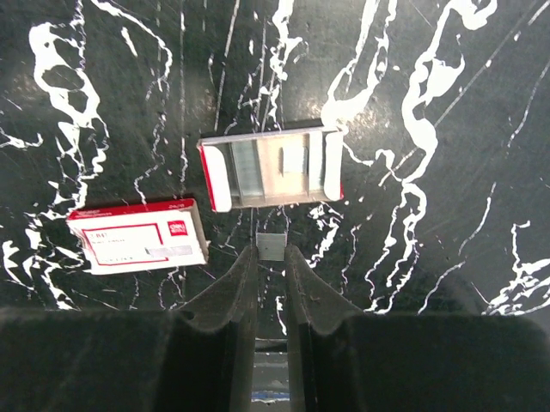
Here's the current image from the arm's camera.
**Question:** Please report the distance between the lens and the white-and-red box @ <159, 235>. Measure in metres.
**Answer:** It's 0.185 m away.

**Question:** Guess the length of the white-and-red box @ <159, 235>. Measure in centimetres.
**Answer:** It measures roughly 6.5 cm.

